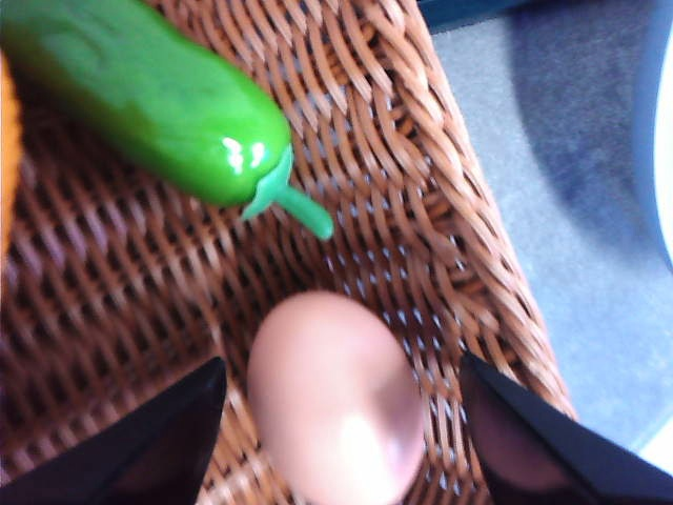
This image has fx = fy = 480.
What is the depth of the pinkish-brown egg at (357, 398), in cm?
12.5
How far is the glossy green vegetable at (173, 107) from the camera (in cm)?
10.8
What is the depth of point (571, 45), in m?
0.223
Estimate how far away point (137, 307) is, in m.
0.130
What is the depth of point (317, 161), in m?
0.130
